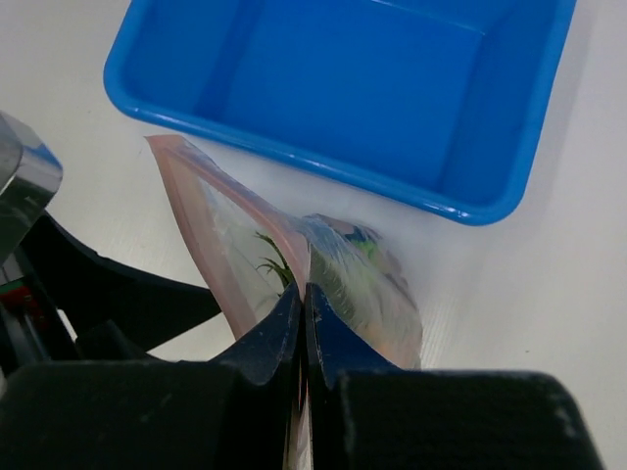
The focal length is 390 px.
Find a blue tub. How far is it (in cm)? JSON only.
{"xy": [409, 102], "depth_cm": 47.1}
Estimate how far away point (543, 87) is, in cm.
34.3
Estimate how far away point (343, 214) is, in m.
0.46
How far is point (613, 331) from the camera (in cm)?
43.2
